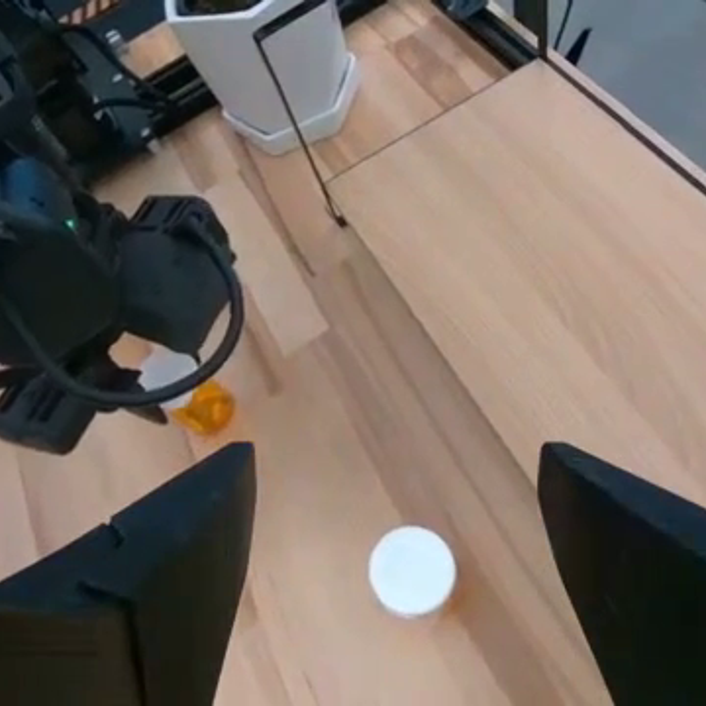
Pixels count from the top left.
Input: What gripper opening do I need for the round white cap seen at 412,569? (Unit: centimeters) Just the number.
Output: 4.4
